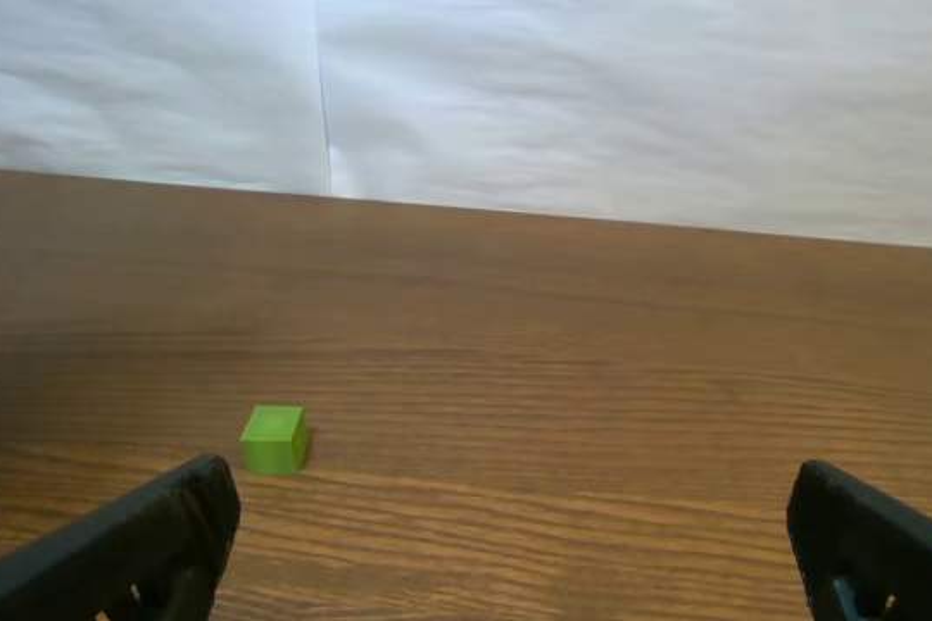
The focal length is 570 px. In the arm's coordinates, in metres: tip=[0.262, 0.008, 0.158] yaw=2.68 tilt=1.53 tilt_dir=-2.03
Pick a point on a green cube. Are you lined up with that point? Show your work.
Green cube: at (275, 439)
Spot straight below the gripper: below the picture
Gap right in the picture ≈ -0.120 m
Gap up in the picture ≈ 0.151 m
Picture right, in the arm's axes = (cos(yaw), sin(yaw)) = (cos(2.68), sin(2.68)) = (-0.895, 0.445)
Picture up, in the arm's axes = (-sin(yaw), cos(yaw)) = (-0.445, -0.895)
Move = gap right × picture right + gap up × picture up = -0.120 × (-0.895, 0.445) + 0.151 × (-0.445, -0.895) = (0.040, -0.189) m
Goal = tip + move = (0.262, 0.008) + (0.040, -0.189) = (0.302, -0.181) m
Length of the move = √(0.040² + (-0.189)²) = 0.193 m
Lined up (within 0.02 m)? 0.193 ≥ 0.02, so no
